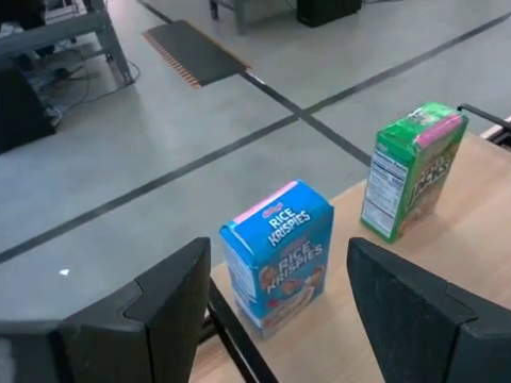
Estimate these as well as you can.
est. length of the green box located at (411, 169): 137 millimetres
the green box located at (411, 169) distance from lens: 279 millimetres
